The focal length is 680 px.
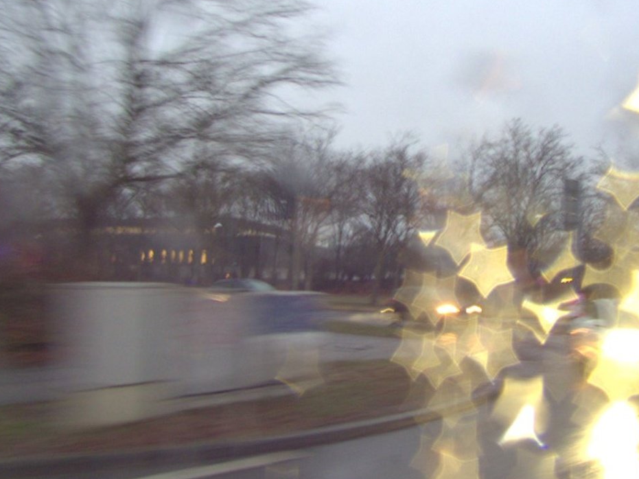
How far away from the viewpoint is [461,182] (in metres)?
54.2

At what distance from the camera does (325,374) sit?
997 centimetres

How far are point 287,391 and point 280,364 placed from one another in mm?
455

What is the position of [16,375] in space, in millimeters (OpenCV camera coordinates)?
(-4305, 1860, 9685)

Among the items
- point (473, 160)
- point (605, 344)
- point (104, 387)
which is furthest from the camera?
point (473, 160)

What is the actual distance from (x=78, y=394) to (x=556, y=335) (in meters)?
17.7

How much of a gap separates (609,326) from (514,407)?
4.30 metres

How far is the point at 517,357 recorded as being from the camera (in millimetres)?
15336

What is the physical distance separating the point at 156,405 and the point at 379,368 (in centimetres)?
469

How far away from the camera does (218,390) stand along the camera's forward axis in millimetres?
7636

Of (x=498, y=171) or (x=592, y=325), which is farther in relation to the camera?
(x=498, y=171)

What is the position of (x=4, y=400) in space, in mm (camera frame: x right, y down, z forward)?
(-3691, 1821, 7963)

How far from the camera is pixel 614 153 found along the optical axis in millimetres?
38272

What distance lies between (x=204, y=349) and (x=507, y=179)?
59.9 metres

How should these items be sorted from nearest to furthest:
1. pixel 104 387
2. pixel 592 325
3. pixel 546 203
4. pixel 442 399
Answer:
1. pixel 104 387
2. pixel 442 399
3. pixel 592 325
4. pixel 546 203

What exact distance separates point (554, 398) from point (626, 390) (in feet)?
6.08

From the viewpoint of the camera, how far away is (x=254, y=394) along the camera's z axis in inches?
316

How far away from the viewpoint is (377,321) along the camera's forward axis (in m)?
23.7

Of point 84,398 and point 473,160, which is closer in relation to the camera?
point 84,398

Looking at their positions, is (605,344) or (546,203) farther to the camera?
(546,203)

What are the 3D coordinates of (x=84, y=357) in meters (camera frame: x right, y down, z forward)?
(-2.27, 1.10, 6.60)

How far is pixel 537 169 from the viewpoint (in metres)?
70.0

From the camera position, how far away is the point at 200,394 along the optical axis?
7.44 metres
